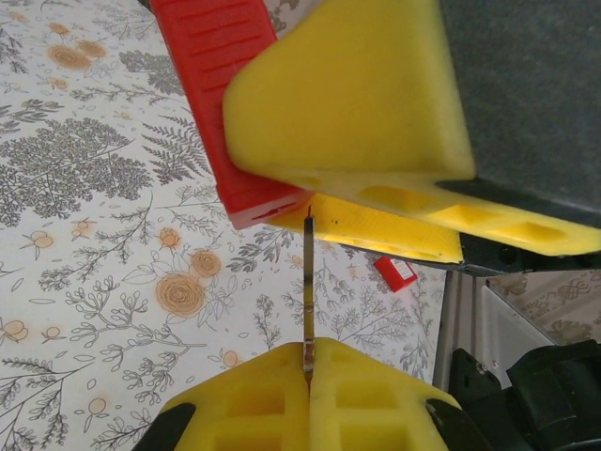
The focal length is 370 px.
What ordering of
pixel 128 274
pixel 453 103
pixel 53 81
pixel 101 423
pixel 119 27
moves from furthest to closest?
pixel 119 27
pixel 53 81
pixel 128 274
pixel 101 423
pixel 453 103

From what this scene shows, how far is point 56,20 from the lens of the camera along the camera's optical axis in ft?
1.409

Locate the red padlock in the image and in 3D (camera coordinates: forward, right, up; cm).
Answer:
[211,94], at (6.5, -1.6, 2.4)

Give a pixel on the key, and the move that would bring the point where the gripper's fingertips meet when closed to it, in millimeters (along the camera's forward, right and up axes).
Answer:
[309,283], offset (-14, -1, 22)

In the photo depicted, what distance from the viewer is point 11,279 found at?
9.26 inches

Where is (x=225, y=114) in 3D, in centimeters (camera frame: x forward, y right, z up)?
(6.1, -1.3, 1.9)

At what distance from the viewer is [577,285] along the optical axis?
0.567 meters

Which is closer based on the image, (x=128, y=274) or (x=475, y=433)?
(x=475, y=433)

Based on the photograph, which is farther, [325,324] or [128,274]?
[325,324]

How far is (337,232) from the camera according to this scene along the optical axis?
101mm

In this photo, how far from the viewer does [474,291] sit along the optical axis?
569 mm

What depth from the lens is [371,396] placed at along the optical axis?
0.073 meters

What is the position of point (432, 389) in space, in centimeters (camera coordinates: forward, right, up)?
(6.7, 2.4, -3.0)

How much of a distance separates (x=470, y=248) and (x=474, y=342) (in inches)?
17.41

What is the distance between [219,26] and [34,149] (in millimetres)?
319

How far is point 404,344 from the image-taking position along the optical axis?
40.5 centimetres

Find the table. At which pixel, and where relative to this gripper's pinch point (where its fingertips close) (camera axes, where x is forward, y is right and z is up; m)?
(85, 188), offset (0.214, -0.187, 0.066)

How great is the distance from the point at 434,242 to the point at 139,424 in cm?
21.8

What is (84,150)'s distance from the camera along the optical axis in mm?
332

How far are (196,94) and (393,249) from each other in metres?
0.071
